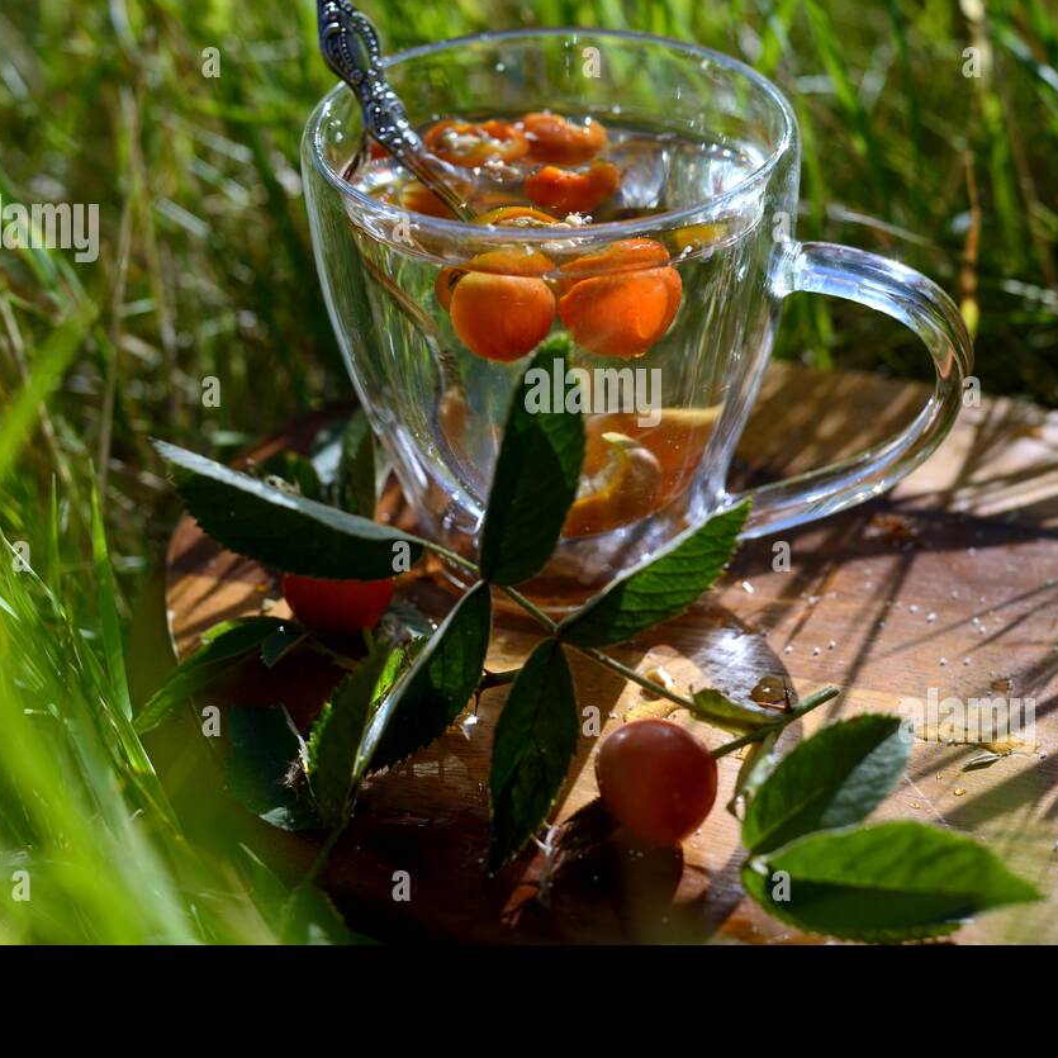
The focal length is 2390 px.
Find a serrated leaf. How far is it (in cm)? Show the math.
Location: (883, 882)
Opposite edges: (741, 882), (1025, 882)
Span in pixels = 1025 − 741 = 284 px
Real span ≈ 4.0 cm
Depth = focal length × real span / span in pixels = 2390 × 4.0 / 284 = 33.7 cm
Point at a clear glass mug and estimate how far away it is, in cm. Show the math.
Location: (658, 382)
Opposite edges: (302, 174), (944, 431)
Span in pixels = √((944 − 302)² + (431 − 174)²) = 692 px
Real span ≈ 11.8 cm
Depth = focal length × real span / span in pixels = 2390 × 11.8 / 692 = 40.8 cm
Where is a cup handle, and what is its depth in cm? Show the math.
Location: (920, 432)
Opposite edges: (834, 511), (893, 264)
Span in pixels = √((893 − 834)² + (511 − 264)²) = 254 px
Real span ≈ 4.3 cm
Depth = focal length × real span / span in pixels = 2390 × 4.3 / 254 = 40.5 cm
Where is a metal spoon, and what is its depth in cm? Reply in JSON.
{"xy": [379, 96], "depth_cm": 42.2}
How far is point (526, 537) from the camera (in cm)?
36.2
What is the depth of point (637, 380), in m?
0.393
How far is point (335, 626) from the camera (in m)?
0.405
